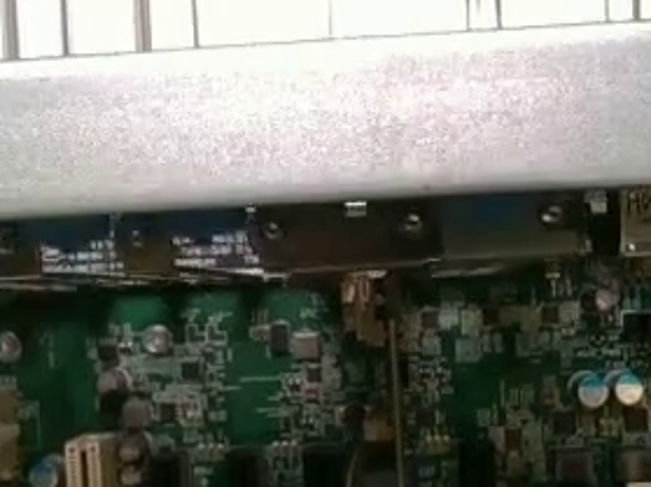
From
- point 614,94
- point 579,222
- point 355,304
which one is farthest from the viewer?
point 355,304

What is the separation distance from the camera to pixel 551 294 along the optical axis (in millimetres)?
243

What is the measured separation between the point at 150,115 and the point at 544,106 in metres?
0.04

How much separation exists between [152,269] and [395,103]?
6.1 centimetres

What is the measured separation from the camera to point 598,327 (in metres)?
0.24

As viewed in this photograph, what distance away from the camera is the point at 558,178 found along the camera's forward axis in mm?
94

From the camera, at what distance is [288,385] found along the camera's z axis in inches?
9.66

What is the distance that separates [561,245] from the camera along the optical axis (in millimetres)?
135

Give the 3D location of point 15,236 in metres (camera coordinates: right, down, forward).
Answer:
(-0.046, -0.001, 0.138)

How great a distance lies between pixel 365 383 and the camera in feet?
0.80

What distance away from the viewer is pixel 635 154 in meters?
0.09

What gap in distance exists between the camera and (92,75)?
3.80 inches

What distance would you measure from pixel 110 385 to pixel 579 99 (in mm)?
172

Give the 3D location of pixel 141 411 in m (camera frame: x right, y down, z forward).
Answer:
(-0.050, 0.045, 0.245)

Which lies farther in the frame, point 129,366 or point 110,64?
point 129,366

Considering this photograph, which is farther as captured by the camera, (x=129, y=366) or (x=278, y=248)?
(x=129, y=366)

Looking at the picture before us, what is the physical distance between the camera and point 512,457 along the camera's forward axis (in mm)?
240

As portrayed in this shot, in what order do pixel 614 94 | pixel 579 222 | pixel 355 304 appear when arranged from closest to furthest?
pixel 614 94 < pixel 579 222 < pixel 355 304

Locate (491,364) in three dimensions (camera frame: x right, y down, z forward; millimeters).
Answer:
(44, 32, 242)

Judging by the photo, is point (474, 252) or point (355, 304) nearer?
point (474, 252)

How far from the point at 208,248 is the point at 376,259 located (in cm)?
2.5

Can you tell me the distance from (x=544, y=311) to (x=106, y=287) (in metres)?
0.12
